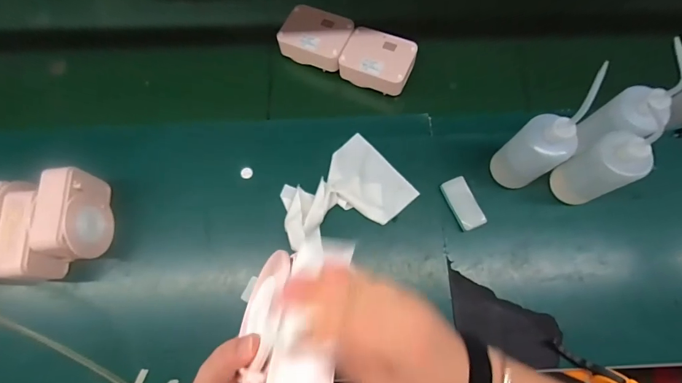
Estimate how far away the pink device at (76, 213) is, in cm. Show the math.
Endpoints: (70, 166), (70, 259)
Physical size ≈ 14.7 cm
Size in pixels = 259 − 166 = 93 px
Focal length ≈ 370 px
Depth = focal length × physical size ÷ size in pixels = 370 × 14.7 ÷ 93 = 58.5 cm
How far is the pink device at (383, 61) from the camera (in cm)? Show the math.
Endpoints: (341, 51), (410, 73)
Physical size ≈ 13.8 cm
Size in pixels = √((410 − 341)² + (73 − 51)²) = 72 px
Depth = focal length × physical size ÷ size in pixels = 370 × 13.8 ÷ 72 = 70.9 cm
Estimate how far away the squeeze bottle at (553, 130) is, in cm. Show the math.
Endpoints: (489, 167), (604, 77)
Physical size ≈ 22.1 cm
Size in pixels = √((604 − 489)² + (167 − 77)²) = 146 px
Depth = focal length × physical size ÷ size in pixels = 370 × 22.1 ÷ 146 = 56.0 cm
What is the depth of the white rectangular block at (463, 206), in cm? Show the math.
Endpoints: (449, 180), (476, 227)
Physical size ≈ 9.4 cm
Size in pixels = √((476 − 449)² + (227 − 180)²) = 54 px
Depth = focal length × physical size ÷ size in pixels = 370 × 9.4 ÷ 54 = 64.4 cm
